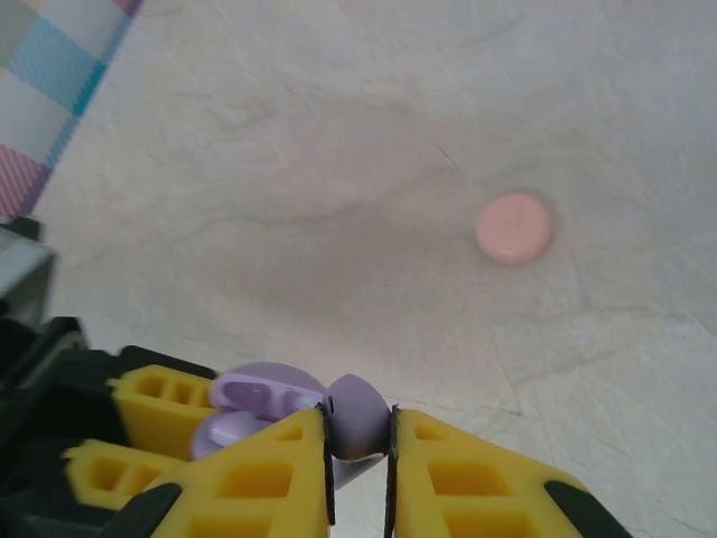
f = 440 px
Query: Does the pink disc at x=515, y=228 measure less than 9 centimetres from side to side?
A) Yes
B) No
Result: A) Yes
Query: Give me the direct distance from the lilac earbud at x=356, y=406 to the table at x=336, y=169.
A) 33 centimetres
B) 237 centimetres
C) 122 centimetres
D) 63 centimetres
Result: A) 33 centimetres
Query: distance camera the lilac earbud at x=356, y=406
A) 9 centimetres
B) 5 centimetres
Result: A) 9 centimetres
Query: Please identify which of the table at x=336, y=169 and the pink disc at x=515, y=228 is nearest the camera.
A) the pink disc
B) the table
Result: A) the pink disc
